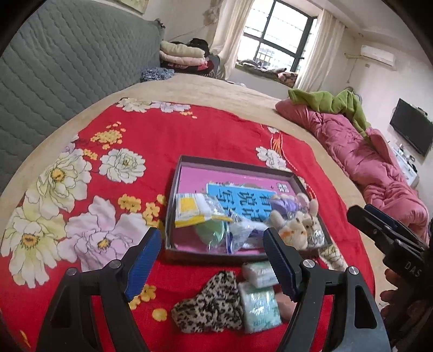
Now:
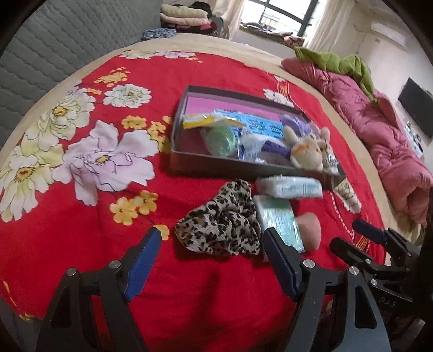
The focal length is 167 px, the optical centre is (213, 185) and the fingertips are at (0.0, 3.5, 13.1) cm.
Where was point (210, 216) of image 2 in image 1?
[199, 308]
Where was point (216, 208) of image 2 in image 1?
[204, 301]
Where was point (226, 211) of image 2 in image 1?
[213, 302]
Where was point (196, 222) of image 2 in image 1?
[188, 313]
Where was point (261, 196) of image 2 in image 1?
[245, 283]
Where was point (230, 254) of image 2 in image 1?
[216, 332]
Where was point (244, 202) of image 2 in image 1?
[229, 290]
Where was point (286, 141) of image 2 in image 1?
[273, 224]
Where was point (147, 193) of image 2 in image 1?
[147, 285]
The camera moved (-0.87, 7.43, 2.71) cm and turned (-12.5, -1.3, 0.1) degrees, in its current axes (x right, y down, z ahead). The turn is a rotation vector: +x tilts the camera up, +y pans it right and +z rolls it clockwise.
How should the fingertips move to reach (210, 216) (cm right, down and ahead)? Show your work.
In image 1: (199, 308)
Lens distortion: too large to triangulate
Depth by eye ≈ 15.0 cm
Right of the camera = (x − centre x) × depth / focal length = (210 − 213) × 15.0 / 167 = -0.3 cm
Down from the camera = (y − centre y) × depth / focal length = (216 − 185) × 15.0 / 167 = 2.8 cm
From the fingertips = (right, down, depth) − fingertips = (-0.3, 2.8, 15.0) − (0.0, 3.5, 13.1) = (-0.3, -0.7, 1.9) cm
Between the fingers? no
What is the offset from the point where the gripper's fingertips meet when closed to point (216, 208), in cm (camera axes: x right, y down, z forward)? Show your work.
In image 1: (204, 301)
Lens distortion: too large to triangulate
Depth by eye ≈ 15.7 cm
Right of the camera = (x − centre x) × depth / focal length = (216 − 213) × 15.7 / 167 = 0.3 cm
Down from the camera = (y − centre y) × depth / focal length = (208 − 185) × 15.7 / 167 = 2.2 cm
From the fingertips = (right, down, depth) − fingertips = (0.3, 2.2, 15.7) − (0.0, 3.5, 13.1) = (0.3, -1.3, 2.6) cm
Between the fingers? no
